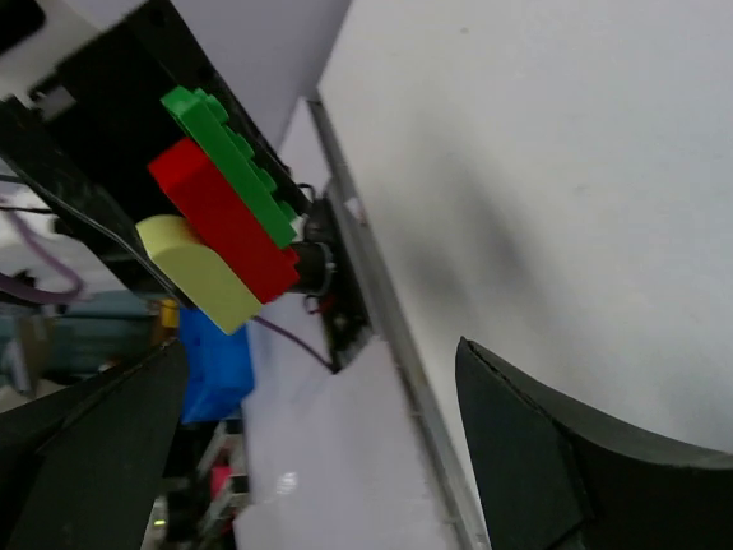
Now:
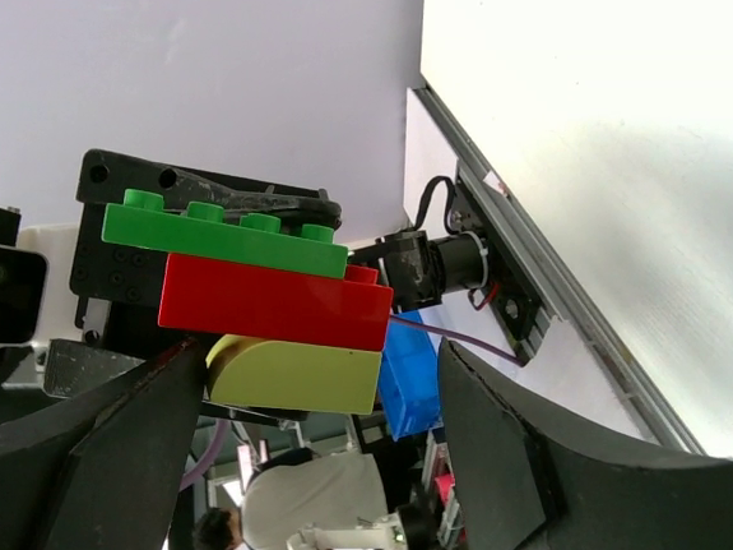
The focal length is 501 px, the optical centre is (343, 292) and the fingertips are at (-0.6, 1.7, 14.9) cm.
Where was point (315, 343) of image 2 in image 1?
[236, 273]
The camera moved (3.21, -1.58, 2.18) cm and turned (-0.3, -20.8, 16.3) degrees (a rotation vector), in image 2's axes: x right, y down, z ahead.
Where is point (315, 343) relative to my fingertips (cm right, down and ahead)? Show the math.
Match in image 1: (236, 273)
Lens distortion: small
Corrected for the turn = (236, 273) rotated by (0.3, 20.8, -16.3) degrees = (416, 275)
Parallax in x = 416 − 315 = 101 px
Pixels from centre = 416 − 343 = 73 px
Depth = (focal length × move right − pixels from centre × move ahead) / parallax = (501 × 3.21 − 73 × 2.18) / 101 = (1608.21 − 159.14) / 101 = 1449.07 / 101 = 14.3 cm
Right of the camera = (x − centre x) × depth / focal length = (315 − 343) × 14.3 / 501 = -0.8 cm
Down from the camera = (y − centre y) × depth / focal length = (343 − 292) × 14.3 / 501 = 1.5 cm
From the fingertips = (right, down, depth) − fingertips = (-0.8, 1.5, 14.3) − (-0.6, 1.7, 14.9) = (-0.2, -0.2, -0.6) cm
Between the fingers? yes
